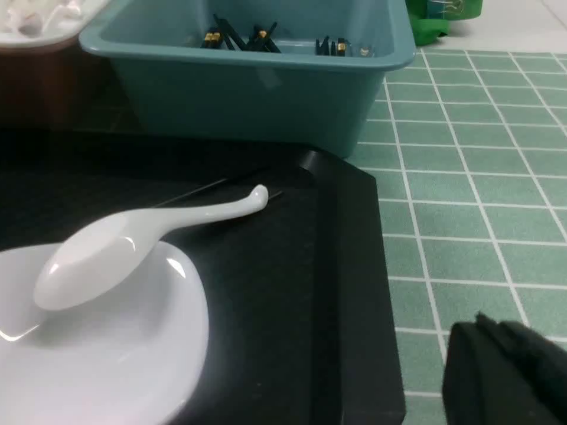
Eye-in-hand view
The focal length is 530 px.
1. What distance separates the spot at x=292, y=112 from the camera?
About 388 mm from the camera.
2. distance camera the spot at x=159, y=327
I'd say 259 mm.
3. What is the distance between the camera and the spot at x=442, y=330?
Close to 280 mm.
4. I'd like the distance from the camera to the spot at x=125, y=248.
The depth is 264 mm.
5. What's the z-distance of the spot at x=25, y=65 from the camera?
Close to 390 mm.
